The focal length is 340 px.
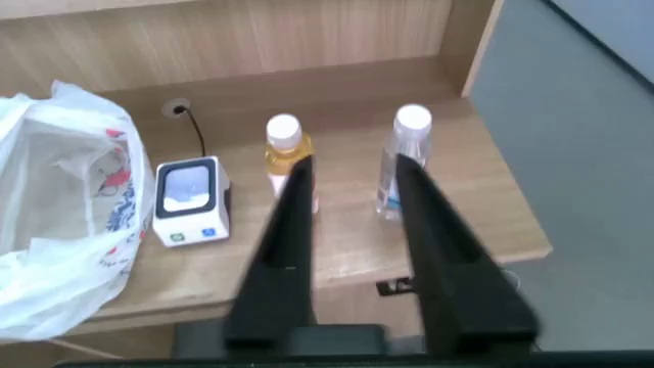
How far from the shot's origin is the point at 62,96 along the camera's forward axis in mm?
520

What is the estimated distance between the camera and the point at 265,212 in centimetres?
52.8
